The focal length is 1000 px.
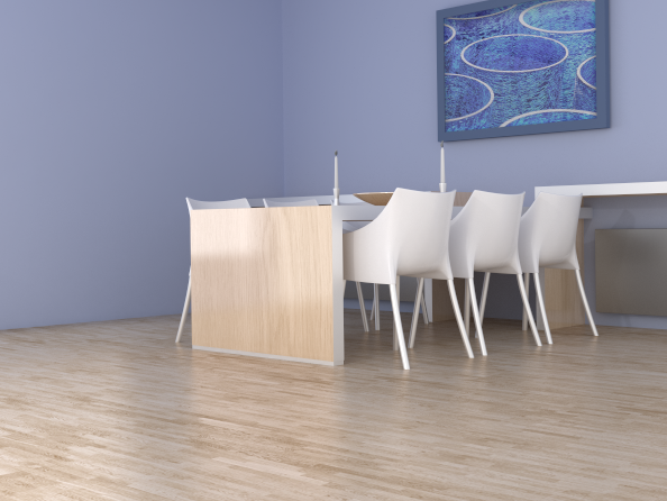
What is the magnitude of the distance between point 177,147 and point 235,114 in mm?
630

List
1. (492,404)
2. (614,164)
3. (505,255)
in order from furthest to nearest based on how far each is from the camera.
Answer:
(614,164) > (505,255) > (492,404)

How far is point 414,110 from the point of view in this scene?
7067 mm

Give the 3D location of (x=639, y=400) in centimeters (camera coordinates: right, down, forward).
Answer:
(107, 53, 355)

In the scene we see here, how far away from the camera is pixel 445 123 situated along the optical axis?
6808 millimetres

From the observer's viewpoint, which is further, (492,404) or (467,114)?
(467,114)

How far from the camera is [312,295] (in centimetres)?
454

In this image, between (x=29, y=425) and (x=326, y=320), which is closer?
(x=29, y=425)

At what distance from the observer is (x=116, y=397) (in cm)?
370

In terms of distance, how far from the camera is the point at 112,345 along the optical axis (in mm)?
5319

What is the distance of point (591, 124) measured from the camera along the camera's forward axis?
6065mm

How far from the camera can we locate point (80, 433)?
305 centimetres

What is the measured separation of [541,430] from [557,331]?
9.23 ft

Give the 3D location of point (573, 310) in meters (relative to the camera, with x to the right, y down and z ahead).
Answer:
(1.45, 0.36, 6.11)

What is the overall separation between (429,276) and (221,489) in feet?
8.38

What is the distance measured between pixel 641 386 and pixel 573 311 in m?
2.29

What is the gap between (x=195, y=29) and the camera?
7312mm

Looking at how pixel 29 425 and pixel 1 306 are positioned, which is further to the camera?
pixel 1 306

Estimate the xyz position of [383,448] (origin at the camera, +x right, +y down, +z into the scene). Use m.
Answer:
(0.14, 0.56, 2.81)

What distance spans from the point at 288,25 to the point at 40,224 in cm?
271

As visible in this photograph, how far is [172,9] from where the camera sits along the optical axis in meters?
7.15

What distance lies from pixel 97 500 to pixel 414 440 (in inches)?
39.2

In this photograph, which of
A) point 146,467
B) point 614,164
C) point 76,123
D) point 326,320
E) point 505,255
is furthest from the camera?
point 76,123
